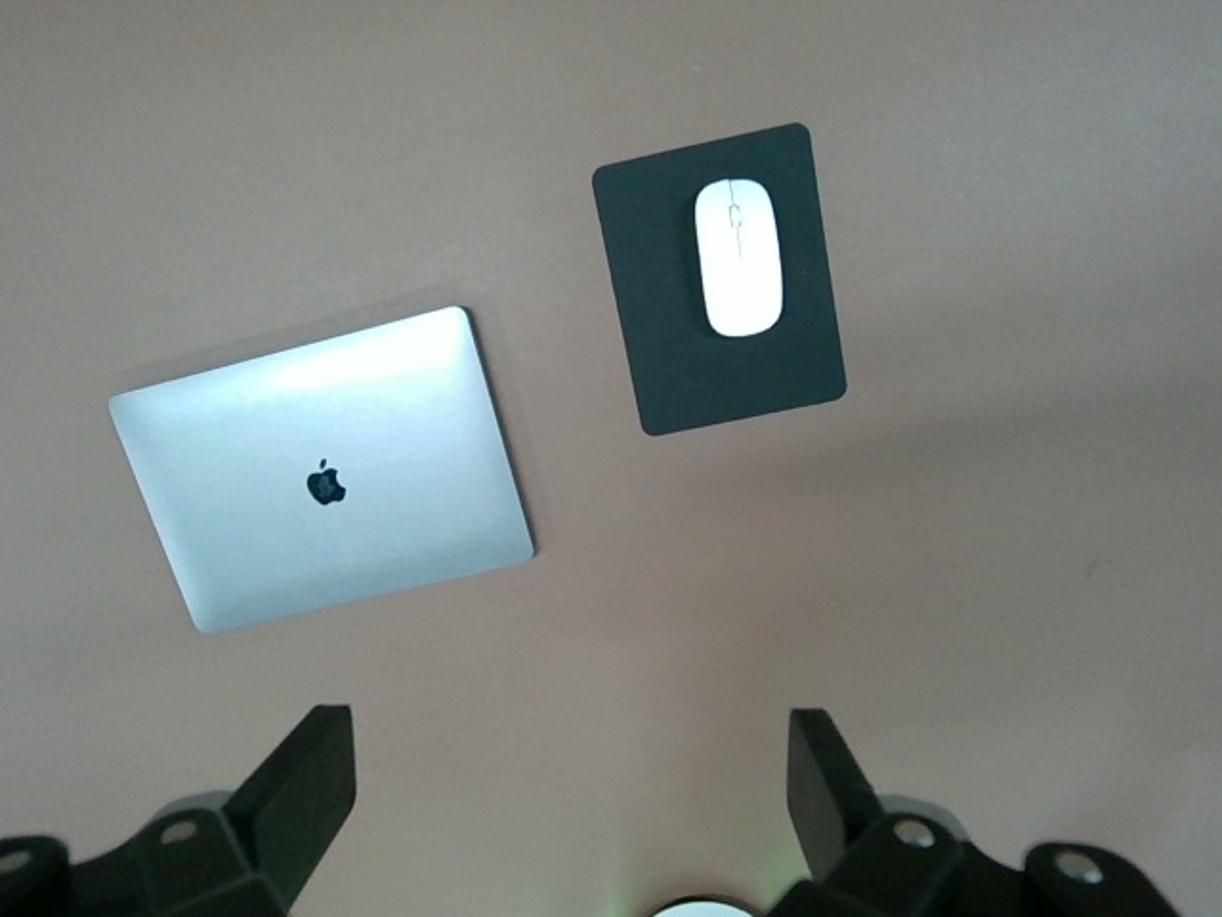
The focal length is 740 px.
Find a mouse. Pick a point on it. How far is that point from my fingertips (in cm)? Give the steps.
Where the fingertips would meet: at (570, 746), depth ≈ 16.4 cm
Mouse: at (737, 256), depth ≈ 54.0 cm
Forward = object depth - fingertip depth = 54.0 - 16.4 = 37.6 cm
Right of the fingertips ≈ 9.9 cm
Down from the fingertips ≈ -21.6 cm
Total distance = sqrt(forward^2 + right^2 + down^2) = sqrt(37.6^2 + 9.9^2 + (-21.6)^2) = 44.5 cm
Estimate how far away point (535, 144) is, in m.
0.552
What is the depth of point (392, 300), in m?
0.579
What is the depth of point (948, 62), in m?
0.533
